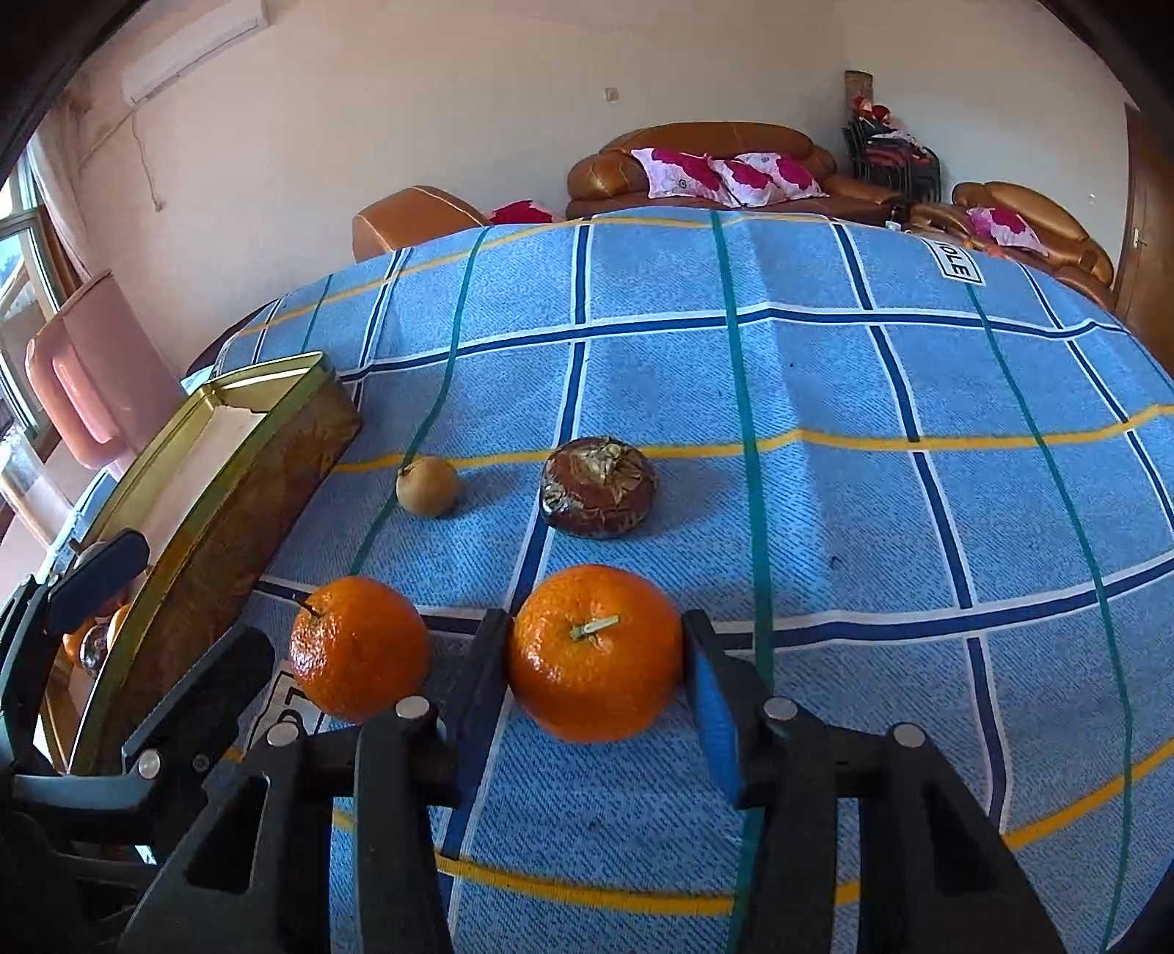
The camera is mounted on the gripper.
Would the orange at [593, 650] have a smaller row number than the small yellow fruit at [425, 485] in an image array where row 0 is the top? no
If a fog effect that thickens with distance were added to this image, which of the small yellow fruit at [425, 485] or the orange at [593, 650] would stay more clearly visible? the orange
